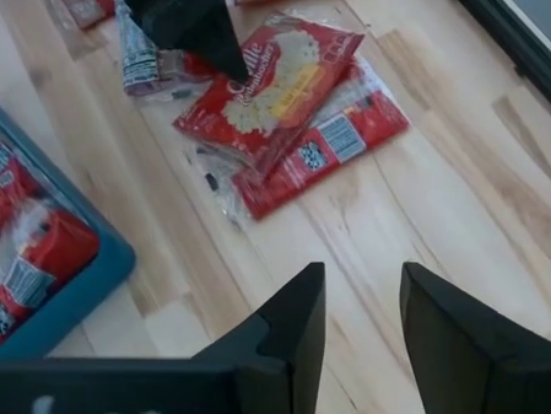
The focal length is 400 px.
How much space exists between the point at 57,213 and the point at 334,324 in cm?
22.6

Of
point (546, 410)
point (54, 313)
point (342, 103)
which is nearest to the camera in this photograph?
point (546, 410)

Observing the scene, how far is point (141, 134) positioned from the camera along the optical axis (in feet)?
1.262

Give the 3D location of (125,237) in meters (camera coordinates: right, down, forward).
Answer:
(-0.126, 0.026, 0.356)

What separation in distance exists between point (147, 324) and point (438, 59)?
354mm

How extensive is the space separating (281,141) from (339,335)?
170 mm

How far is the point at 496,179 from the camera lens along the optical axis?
1.061ft

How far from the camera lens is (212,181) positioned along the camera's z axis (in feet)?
1.177

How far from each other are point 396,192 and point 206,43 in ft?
0.642

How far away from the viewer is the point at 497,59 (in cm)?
36.0

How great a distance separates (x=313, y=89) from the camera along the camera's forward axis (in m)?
0.361

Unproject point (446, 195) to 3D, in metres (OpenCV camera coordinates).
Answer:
(0.147, -0.010, 0.325)

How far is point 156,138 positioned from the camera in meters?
0.381

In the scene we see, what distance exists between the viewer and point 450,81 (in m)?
0.359

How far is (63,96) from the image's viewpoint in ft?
1.343

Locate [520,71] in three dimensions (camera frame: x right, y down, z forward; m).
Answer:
(0.235, -0.130, 0.352)

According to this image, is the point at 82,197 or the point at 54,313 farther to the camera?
the point at 82,197

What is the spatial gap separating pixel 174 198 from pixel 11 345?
154 mm

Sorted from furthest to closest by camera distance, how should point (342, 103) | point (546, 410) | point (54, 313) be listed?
point (342, 103), point (54, 313), point (546, 410)

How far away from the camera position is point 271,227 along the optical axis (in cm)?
34.1

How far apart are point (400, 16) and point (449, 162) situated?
0.165 metres

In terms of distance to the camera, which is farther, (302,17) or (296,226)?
(302,17)

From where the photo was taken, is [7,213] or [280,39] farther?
[280,39]
